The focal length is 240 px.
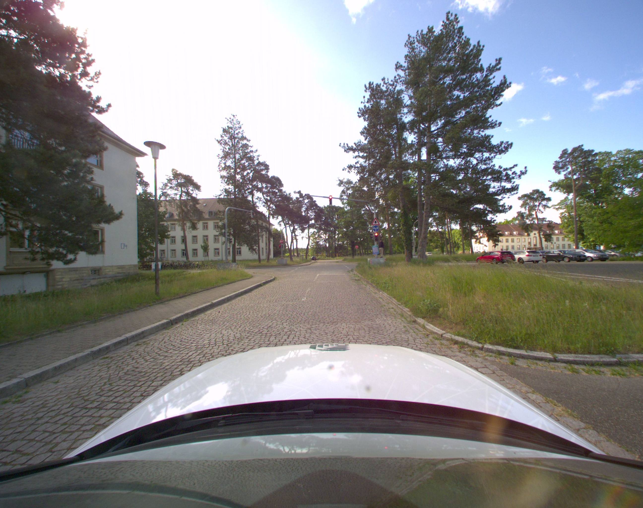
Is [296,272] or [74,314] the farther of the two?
[296,272]

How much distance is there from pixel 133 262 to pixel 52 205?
1641 centimetres

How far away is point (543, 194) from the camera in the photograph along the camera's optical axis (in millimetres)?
78247

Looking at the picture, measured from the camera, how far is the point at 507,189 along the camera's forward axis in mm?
19527

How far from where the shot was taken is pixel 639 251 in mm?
22390

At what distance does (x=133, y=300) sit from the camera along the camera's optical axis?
24.6ft

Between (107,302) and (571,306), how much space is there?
36.5ft

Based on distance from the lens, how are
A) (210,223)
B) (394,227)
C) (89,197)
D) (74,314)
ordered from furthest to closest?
(210,223), (394,227), (89,197), (74,314)

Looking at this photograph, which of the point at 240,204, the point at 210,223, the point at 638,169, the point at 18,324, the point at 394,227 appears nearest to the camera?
the point at 18,324

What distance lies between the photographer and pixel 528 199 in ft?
260

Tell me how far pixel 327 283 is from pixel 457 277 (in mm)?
6583

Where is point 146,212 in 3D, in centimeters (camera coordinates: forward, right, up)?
(3450, -2572, 572)

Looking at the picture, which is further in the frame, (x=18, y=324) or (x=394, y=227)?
(x=394, y=227)

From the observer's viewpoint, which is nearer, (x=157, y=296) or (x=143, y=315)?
(x=143, y=315)

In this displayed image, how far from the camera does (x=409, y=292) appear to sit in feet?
25.3

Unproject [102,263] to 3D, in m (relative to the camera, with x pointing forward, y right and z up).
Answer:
(20.08, -18.62, -0.92)

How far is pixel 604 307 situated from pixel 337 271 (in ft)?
60.2

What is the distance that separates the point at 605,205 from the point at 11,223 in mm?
44563

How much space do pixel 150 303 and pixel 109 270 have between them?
60.0ft

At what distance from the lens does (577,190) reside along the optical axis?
5110cm

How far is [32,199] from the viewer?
10034 mm

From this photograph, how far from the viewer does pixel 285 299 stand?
870cm

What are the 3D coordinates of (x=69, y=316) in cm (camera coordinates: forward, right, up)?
(553, -590, -144)
